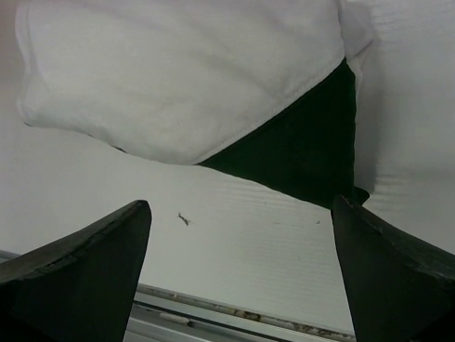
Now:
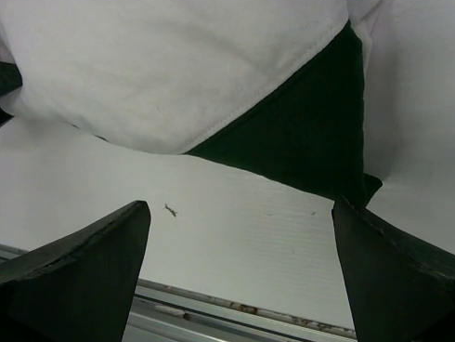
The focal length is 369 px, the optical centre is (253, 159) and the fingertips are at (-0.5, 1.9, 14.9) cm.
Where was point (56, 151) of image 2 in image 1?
[74, 160]
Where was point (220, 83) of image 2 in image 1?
[235, 103]
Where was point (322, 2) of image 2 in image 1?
[324, 42]
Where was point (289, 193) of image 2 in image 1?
[295, 204]
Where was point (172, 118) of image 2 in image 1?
[190, 132]
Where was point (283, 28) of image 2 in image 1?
[291, 61]
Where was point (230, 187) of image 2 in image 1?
[241, 197]
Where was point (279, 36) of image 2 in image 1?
[287, 68]
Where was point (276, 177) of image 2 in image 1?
[277, 187]
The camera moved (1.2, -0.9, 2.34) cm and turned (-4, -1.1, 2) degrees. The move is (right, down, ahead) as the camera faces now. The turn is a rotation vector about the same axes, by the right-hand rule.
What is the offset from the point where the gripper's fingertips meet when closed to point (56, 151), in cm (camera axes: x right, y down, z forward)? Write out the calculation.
Match in image 1: (74, 160)
Lens distortion: small
Without the rotation = (74, 160) rotated by (4, 1.1, -2) degrees = (82, 140)
Parallax in x = 82 - 56 = 26 px
Pixels from centre = 82 - 253 = -171 px
Depth = (focal length × move right - pixels from centre × move ahead) / parallax = (369 × 1.2 - (-171) × 2.34) / 26 = (442.8 - (-400.14)) / 26 = 842.94 / 26 = 32.4 cm
Right of the camera ≈ -17.5 cm
Down from the camera ≈ -0.8 cm
Offset = (right, down, depth) - fingertips = (-17.5, -0.8, 32.4) - (-0.5, 1.9, 14.9) = (-17.0, -2.7, 17.5) cm
Between the fingers? no
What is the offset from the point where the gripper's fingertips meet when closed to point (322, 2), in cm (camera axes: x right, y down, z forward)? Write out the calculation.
Match in image 1: (324, 42)
Lens distortion: small
Without the rotation = (324, 42) rotated by (4, 1.1, -2) degrees = (329, 10)
Parallax in y = 10 - 2 = 8 px, too small to triangulate
Estimated depth ≈ 14.5 cm
Right of the camera = (x - centre x) × depth / focal length = (322 - 253) × 14.5 / 369 = 2.7 cm
Down from the camera = (y - centre y) × depth / focal length = (2 - 159) × 14.5 / 369 = -6.2 cm
Offset = (right, down, depth) - fingertips = (2.7, -6.2, 14.5) - (-0.5, 1.9, 14.9) = (3.2, -8.1, -0.4) cm
Between the fingers? no
